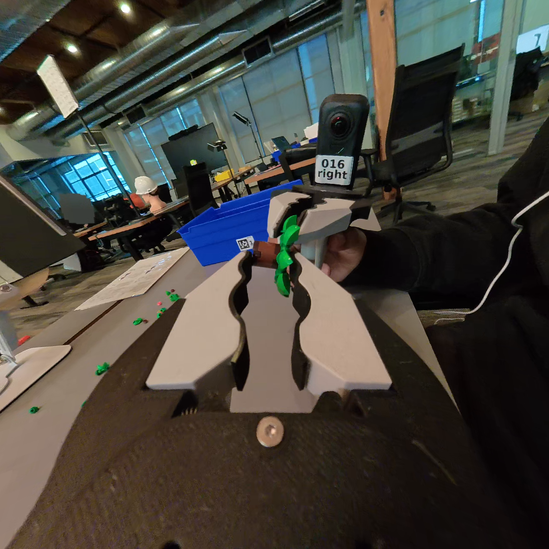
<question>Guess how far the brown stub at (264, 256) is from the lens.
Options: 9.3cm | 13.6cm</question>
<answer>13.6cm</answer>
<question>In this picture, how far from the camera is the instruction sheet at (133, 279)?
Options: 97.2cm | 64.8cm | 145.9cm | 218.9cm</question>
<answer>64.8cm</answer>
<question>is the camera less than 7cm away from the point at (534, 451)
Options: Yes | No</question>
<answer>No</answer>
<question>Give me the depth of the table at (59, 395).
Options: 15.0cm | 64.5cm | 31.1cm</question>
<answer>31.1cm</answer>
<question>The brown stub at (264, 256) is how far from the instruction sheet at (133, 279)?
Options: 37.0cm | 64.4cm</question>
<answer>64.4cm</answer>
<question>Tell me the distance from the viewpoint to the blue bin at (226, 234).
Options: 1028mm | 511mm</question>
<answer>511mm</answer>
